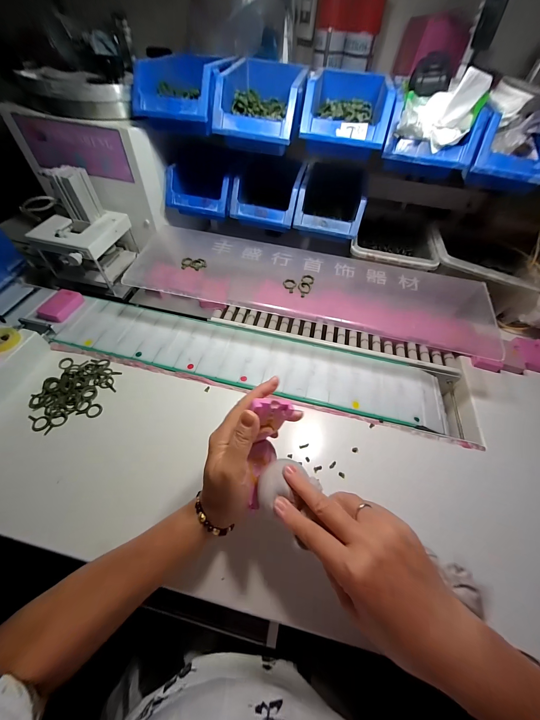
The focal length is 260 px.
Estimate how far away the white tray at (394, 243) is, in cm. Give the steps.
Opposite edges: (350, 242), (439, 258)
Physical size ≈ 18.8 cm
Size in the image = √((439 − 350)² + (258 − 242)²) = 90 px
Depth = focal length × physical size ÷ size in the image = 260 × 18.8 ÷ 90 = 54.3 cm
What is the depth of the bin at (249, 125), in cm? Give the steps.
Opposite edges: (264, 60), (250, 151)
Physical size ≈ 15.5 cm
Size in the image = √((264 − 250)² + (151 − 60)²) = 92 px
Depth = focal length × physical size ÷ size in the image = 260 × 15.5 ÷ 92 = 43.8 cm
